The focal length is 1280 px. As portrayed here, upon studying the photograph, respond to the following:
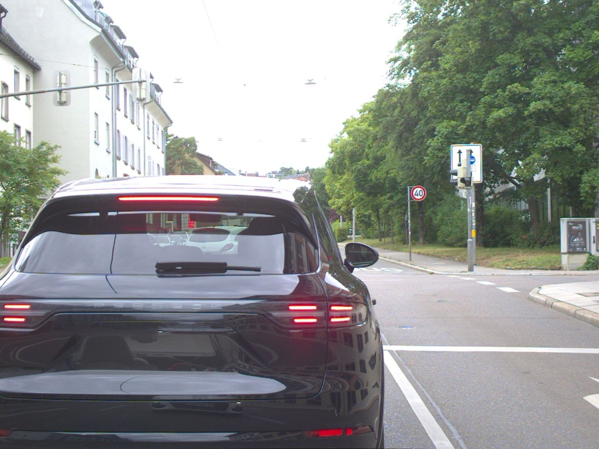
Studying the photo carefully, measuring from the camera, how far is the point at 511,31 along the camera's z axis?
42.1 m

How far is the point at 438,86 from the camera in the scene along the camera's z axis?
4666cm

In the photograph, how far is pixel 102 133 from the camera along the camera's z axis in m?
68.6

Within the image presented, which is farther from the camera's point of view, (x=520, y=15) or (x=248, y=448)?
(x=520, y=15)

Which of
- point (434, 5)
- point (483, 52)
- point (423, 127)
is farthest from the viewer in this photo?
point (423, 127)

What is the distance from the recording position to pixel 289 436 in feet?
17.7

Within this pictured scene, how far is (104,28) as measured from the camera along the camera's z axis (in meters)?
68.8

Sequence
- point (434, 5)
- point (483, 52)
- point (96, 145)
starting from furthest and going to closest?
1. point (96, 145)
2. point (434, 5)
3. point (483, 52)

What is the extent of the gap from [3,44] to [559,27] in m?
27.8

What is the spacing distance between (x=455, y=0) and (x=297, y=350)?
133 ft

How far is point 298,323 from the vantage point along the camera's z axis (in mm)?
5450

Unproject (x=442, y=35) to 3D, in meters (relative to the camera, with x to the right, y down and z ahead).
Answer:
(5.89, -7.74, 52.73)

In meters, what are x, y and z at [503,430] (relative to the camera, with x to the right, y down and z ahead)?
(1.42, 1.42, 8.93)

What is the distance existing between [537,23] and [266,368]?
127 ft

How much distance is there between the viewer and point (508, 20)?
42.2 m

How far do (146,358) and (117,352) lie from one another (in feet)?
0.47

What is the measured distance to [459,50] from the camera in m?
46.9

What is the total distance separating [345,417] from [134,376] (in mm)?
897

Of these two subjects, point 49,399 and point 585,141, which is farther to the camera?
point 585,141

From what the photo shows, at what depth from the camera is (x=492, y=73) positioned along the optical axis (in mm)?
43522

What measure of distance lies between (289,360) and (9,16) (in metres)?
61.4

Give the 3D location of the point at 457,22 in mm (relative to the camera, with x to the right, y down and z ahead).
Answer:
(6484, -8252, 52651)

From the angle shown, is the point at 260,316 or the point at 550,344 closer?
the point at 260,316
